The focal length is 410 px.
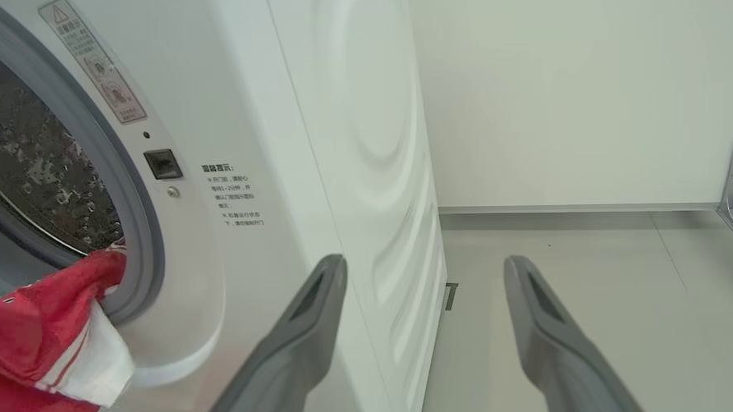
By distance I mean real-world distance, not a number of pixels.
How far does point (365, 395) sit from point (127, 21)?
0.338 metres

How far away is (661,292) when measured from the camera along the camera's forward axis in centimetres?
71.1

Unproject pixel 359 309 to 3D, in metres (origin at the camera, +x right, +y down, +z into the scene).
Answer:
(-0.009, 0.098, 0.374)

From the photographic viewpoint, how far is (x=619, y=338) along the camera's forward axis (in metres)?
0.642

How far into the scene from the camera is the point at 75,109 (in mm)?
304

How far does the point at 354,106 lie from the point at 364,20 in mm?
102

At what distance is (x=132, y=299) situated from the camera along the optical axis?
0.401 m

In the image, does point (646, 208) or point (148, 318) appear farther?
point (646, 208)

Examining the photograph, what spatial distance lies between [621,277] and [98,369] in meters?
0.866

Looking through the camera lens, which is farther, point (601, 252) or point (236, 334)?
point (601, 252)

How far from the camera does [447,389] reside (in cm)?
62.8

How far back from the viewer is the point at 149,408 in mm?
472

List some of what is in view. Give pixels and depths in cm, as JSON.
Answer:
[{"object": "white partition", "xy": [581, 57], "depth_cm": 76.1}]

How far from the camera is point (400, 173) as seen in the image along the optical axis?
21.32 inches

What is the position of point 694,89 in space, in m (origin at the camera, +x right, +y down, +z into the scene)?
(0.612, -0.223, 0.722)

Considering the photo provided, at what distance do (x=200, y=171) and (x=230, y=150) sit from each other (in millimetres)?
29

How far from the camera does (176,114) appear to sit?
0.264m

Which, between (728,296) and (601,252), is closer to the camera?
(728,296)
